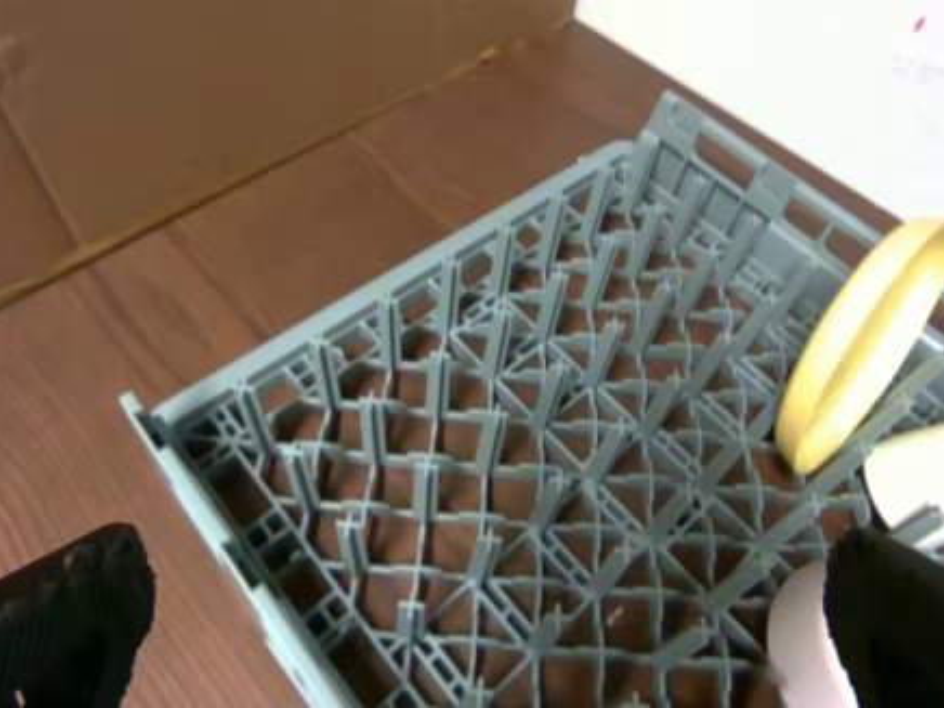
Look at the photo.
Only counting the approach direction, the round yellow plate at pixel (873, 321) is forward of the fingertip plane by 30.7cm.
The off-center distance of the round yellow plate at pixel (873, 321) from the gripper centerline is 23.6cm to the right.
